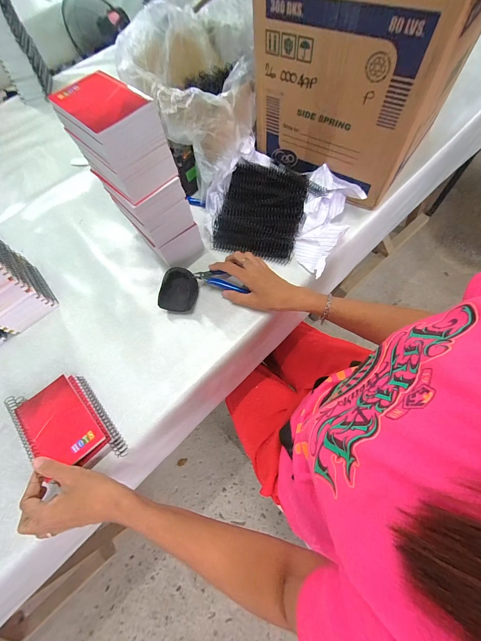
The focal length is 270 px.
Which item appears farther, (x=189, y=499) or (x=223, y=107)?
(x=189, y=499)

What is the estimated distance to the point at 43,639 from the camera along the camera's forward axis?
84.6 centimetres

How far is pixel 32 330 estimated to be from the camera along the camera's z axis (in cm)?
48.1

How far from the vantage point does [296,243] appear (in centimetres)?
50.8

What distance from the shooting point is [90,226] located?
0.585m

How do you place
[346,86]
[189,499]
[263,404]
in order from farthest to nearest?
[189,499]
[263,404]
[346,86]

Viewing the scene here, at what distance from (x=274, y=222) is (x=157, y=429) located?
414mm

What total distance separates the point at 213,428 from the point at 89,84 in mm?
1081

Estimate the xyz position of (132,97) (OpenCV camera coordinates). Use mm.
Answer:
(-130, -270, 322)

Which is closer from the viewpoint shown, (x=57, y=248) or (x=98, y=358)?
(x=98, y=358)

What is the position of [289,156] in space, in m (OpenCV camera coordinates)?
(0.099, -0.334, 0.540)

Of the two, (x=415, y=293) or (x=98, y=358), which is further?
(x=415, y=293)

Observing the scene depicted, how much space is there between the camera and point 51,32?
1.271 metres

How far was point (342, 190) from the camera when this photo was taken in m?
0.487

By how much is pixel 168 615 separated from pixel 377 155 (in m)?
1.384

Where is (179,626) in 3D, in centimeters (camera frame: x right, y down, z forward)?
(-19.5, 98.1, 85.4)

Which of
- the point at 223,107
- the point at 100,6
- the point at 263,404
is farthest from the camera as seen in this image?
the point at 100,6

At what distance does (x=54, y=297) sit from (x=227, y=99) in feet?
1.538

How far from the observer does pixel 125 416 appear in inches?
16.02

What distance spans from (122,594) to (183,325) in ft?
3.448

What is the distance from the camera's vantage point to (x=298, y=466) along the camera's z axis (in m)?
0.374

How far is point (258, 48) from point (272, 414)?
2.074ft

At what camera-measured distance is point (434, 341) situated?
0.249m
